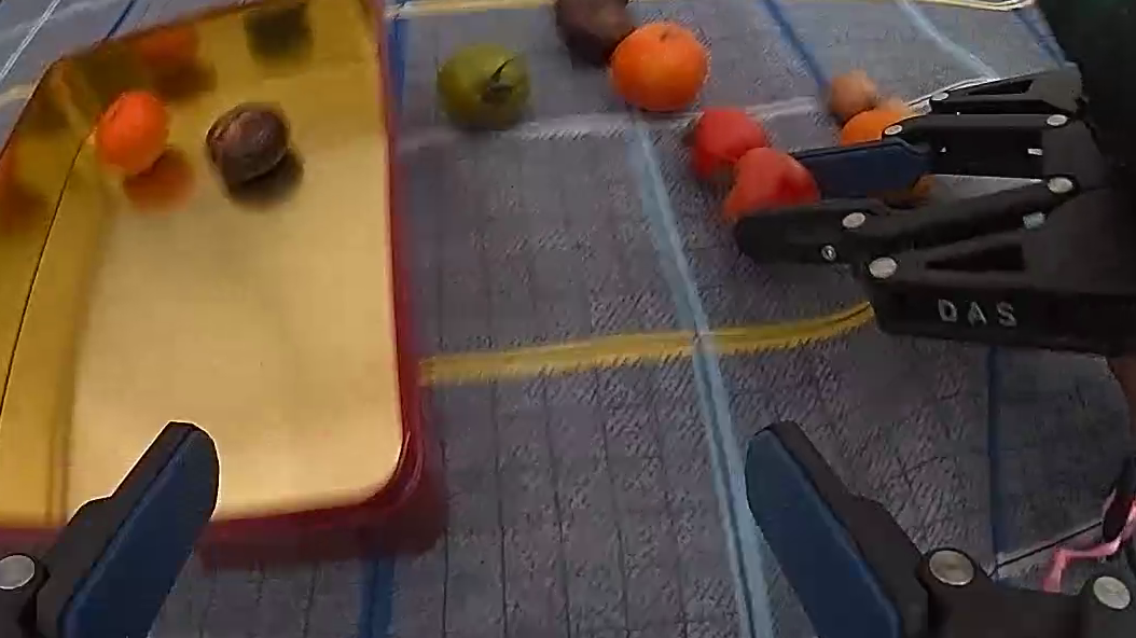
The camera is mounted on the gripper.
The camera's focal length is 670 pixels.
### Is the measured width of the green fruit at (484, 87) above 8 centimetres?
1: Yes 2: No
2: No

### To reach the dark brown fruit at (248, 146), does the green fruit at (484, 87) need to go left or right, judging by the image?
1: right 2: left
2: left

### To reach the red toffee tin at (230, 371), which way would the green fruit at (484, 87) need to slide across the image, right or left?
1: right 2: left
2: left

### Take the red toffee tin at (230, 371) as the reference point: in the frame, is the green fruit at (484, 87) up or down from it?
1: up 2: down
1: up

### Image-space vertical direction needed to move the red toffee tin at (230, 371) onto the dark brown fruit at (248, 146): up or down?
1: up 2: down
1: up

